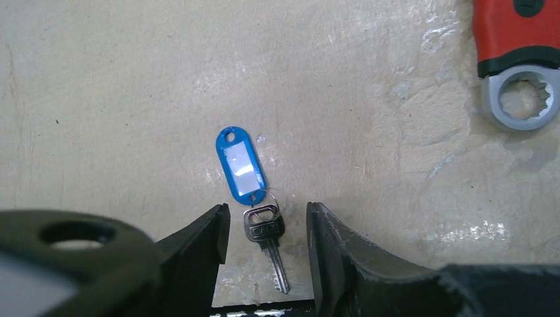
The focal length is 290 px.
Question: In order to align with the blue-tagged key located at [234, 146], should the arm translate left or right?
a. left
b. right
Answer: a

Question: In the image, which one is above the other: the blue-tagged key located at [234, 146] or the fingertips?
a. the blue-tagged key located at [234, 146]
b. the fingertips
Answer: a

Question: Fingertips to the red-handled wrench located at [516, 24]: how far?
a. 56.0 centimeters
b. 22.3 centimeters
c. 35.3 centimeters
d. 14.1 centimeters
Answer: d

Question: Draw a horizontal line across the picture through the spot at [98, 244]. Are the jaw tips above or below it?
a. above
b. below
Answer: a

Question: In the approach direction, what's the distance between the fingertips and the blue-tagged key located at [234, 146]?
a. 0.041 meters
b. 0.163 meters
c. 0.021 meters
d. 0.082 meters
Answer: a

